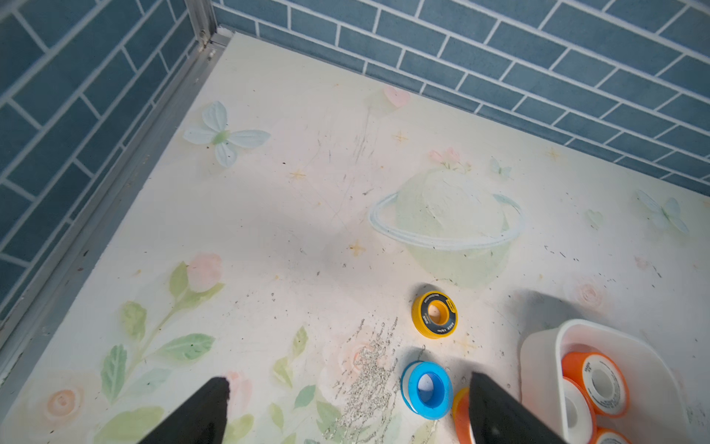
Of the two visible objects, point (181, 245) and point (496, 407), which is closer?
point (496, 407)

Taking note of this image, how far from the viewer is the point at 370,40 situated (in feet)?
1.49

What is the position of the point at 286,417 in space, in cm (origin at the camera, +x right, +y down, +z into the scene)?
(-6.4, 17.8, 26.4)

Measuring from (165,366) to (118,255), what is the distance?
0.444 feet

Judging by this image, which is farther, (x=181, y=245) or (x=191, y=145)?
(x=191, y=145)

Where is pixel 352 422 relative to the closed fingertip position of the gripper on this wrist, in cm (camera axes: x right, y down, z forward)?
(0.6, 13.9, 17.8)

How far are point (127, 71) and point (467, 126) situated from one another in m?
0.57

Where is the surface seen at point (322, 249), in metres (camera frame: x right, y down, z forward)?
(-0.034, 0.015, 0.338)

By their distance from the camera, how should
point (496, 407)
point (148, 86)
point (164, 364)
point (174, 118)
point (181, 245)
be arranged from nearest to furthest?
point (496, 407) < point (164, 364) < point (181, 245) < point (174, 118) < point (148, 86)

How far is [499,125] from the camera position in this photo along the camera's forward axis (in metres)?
0.51

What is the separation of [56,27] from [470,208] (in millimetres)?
566

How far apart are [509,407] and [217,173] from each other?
15.14 inches

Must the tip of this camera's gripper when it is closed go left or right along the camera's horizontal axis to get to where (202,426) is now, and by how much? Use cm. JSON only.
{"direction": "left", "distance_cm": 4.3}

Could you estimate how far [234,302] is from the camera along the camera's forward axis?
29.4 cm

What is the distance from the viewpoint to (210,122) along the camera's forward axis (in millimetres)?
380

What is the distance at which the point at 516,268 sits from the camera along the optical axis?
389 mm

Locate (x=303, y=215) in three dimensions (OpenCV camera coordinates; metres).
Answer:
(-0.062, -0.029, 0.351)

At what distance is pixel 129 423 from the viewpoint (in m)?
0.24

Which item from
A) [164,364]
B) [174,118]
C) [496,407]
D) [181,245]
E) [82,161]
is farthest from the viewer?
[174,118]

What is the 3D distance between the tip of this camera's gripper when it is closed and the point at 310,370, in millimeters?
213

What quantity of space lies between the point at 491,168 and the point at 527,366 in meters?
0.31

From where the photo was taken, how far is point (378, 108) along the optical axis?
460 mm

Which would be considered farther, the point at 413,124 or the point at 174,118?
the point at 413,124

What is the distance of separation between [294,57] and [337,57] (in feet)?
0.27

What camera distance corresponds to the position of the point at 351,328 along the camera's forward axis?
1.012ft

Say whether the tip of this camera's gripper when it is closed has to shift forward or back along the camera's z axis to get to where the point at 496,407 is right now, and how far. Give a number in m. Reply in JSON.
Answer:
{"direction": "back", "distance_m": 0.022}

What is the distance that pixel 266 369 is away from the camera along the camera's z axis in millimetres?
276
